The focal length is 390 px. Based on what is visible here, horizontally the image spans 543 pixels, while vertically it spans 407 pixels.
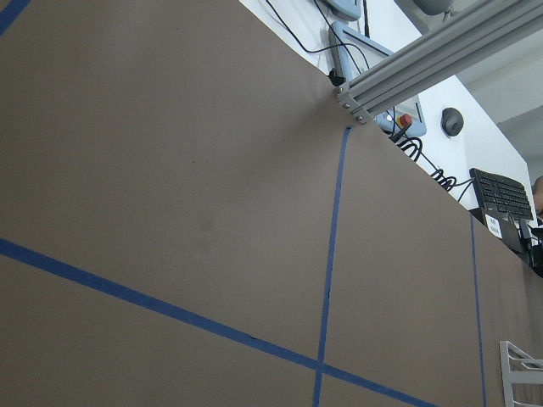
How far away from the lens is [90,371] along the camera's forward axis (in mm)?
281

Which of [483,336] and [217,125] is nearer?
[217,125]

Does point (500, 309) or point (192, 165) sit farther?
point (500, 309)

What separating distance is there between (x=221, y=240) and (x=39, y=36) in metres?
0.233

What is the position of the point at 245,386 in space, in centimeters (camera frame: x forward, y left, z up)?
(35.9, 2.4, -16.4)

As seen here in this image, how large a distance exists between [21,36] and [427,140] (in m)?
0.945

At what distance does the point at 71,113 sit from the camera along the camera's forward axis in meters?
0.325

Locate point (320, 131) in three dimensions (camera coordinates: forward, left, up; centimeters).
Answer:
(54.9, -6.7, 10.4)

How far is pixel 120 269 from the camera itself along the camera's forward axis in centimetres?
31.5

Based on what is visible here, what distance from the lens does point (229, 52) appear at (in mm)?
472

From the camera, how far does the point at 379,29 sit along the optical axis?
103.1cm

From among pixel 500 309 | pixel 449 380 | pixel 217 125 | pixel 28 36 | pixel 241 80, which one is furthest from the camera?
pixel 500 309

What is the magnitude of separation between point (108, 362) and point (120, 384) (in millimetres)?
19

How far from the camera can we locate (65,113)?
322 mm

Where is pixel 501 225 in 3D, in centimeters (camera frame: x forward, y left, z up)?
(102.8, -59.8, -5.0)

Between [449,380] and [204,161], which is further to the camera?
[449,380]

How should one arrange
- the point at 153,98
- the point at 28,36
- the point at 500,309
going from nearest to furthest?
the point at 28,36, the point at 153,98, the point at 500,309

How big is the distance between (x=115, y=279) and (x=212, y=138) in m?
0.178

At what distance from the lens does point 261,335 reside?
0.387 meters

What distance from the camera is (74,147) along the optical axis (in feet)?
1.044

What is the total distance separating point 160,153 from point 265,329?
0.199 metres

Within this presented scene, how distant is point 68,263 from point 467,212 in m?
0.759

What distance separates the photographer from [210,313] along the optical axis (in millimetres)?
358
